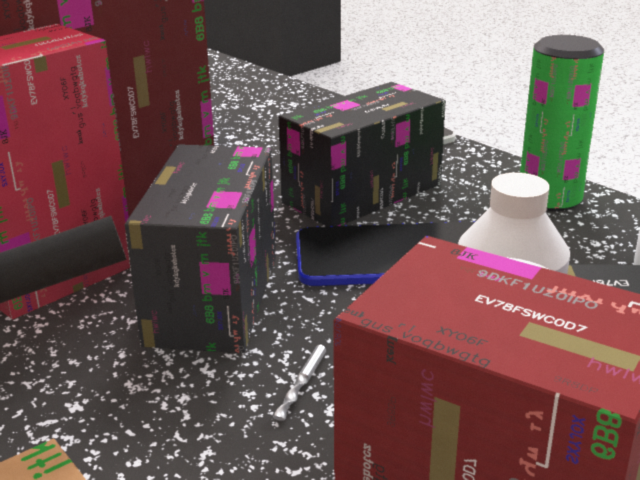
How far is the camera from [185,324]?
549 millimetres

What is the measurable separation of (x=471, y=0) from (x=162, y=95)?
414.9 cm

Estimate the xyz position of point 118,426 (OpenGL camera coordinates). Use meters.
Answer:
(-0.113, -0.105, -0.496)

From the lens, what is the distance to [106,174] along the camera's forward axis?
60.6 cm

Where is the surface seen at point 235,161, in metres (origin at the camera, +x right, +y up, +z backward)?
(-0.057, 0.053, -0.596)

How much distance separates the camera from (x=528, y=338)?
11.19 inches

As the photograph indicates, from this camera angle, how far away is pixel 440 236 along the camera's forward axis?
2.198ft

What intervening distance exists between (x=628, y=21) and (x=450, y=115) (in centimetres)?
158.1

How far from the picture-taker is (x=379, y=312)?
0.980 ft

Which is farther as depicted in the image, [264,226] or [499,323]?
[264,226]

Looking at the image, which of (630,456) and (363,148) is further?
(363,148)

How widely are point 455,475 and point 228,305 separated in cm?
26.6

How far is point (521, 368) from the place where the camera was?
0.270 metres

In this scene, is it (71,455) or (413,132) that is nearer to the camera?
(71,455)

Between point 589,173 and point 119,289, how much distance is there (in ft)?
7.484

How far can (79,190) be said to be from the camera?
1.950 ft

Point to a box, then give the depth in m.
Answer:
(203, 248), 0.521 m

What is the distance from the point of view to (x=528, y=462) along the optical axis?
27.6cm
